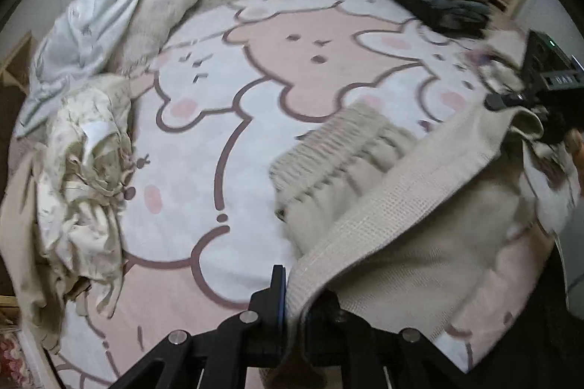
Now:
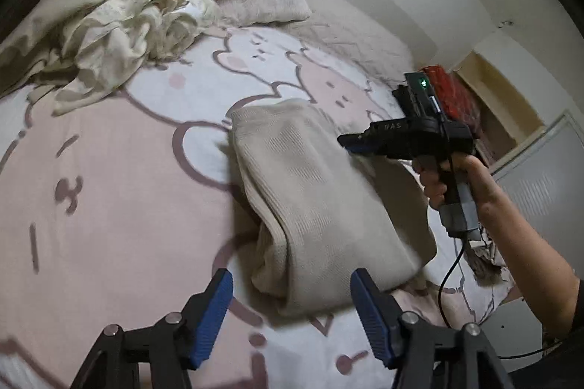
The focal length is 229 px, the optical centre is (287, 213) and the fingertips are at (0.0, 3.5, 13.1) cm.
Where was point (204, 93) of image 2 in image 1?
[185, 193]
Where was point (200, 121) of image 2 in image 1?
[201, 239]
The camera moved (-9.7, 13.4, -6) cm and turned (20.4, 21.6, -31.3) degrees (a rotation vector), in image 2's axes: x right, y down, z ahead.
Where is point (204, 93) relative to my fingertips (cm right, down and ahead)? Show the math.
In image 1: (185, 193)
Lens distortion: large, but it has little effect on this depth
Without the rotation = (185, 193) rotated by (-20.4, -21.6, 31.3) degrees = (72, 186)
Shift in x = 72 − 204 = -132 px
Pixels from centre = 72 − 287 = -215 px
Depth = (focal length × move right − pixels from centre × move ahead) / shift = (229 × (-9.7) − (-215) × (-6)) / (-132) = (-2221.3 − 1290) / (-132) = -3511.3 / (-132) = 26.6 cm
Right of the camera ≈ -11.2 cm
Down from the camera ≈ -16.2 cm
From the fingertips = (right, down, depth) − fingertips = (-11.2, -16.2, 26.6) − (0.0, 3.5, 13.1) = (-11.2, -19.7, 13.5) cm
Is that point where the fingertips would close? no
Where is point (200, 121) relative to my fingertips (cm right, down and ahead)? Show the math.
In image 1: (201, 239)
Lens distortion: large, but it has little effect on this depth
Without the rotation = (201, 239) rotated by (-20.4, -21.6, 31.3) degrees = (42, 246)
Shift in x = 42 − 200 = -158 px
Pixels from centre = 42 − 287 = -245 px
Depth = (focal length × move right − pixels from centre × move ahead) / shift = (229 × (-9.7) − (-245) × (-6)) / (-158) = (-2221.3 − 1470) / (-158) = -3691.3 / (-158) = 23.4 cm
Right of the camera ≈ -9.9 cm
Down from the camera ≈ -10.6 cm
From the fingertips = (right, down, depth) − fingertips = (-9.9, -10.6, 23.4) − (0.0, 3.5, 13.1) = (-9.9, -14.1, 10.3) cm
Is that point where the fingertips would close? no
